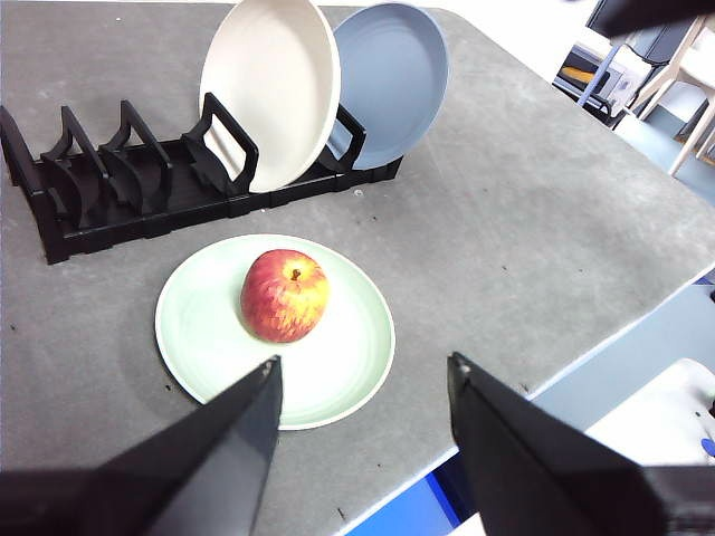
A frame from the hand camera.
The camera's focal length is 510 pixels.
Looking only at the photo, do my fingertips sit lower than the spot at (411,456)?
no

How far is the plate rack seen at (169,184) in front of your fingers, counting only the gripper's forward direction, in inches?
13.3 in

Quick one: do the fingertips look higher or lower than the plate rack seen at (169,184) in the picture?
lower

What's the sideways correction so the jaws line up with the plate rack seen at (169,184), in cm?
17.6 cm left

